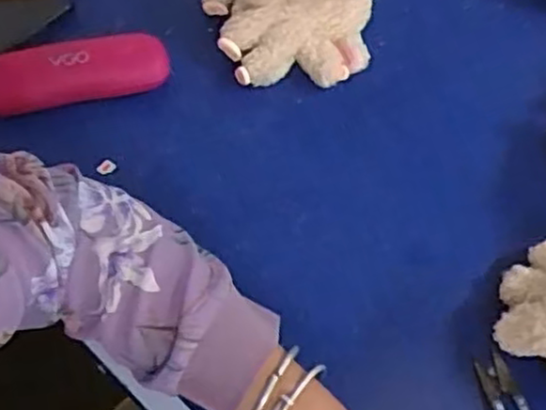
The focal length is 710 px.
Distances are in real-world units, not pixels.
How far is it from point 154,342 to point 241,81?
0.248m

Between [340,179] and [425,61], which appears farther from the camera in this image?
[425,61]

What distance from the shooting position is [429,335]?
49.5 centimetres

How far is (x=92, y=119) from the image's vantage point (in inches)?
21.33

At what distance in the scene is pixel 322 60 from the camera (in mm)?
570

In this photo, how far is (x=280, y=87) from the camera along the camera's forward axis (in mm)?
584

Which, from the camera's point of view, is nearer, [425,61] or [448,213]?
[448,213]

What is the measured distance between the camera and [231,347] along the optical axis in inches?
15.98

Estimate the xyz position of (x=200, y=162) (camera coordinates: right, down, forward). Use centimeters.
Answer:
(-5.5, -3.3, 54.3)

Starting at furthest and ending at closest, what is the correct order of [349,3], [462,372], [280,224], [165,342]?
1. [349,3]
2. [280,224]
3. [462,372]
4. [165,342]

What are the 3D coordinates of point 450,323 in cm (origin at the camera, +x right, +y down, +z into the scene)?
(12.3, 8.2, 49.7)

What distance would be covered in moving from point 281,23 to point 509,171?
8.54 inches

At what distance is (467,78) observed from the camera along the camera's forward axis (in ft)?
2.034

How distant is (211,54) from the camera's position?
582mm

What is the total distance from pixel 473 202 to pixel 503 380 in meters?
0.140

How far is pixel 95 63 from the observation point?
538mm

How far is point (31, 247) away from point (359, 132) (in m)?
0.291

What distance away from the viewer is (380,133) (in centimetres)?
57.4

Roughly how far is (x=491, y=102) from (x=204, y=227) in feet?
0.891

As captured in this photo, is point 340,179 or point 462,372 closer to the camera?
point 462,372

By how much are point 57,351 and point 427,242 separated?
340 millimetres

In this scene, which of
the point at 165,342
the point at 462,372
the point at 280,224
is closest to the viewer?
the point at 165,342

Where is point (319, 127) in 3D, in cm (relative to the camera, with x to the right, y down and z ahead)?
(3.8, -6.2, 57.5)
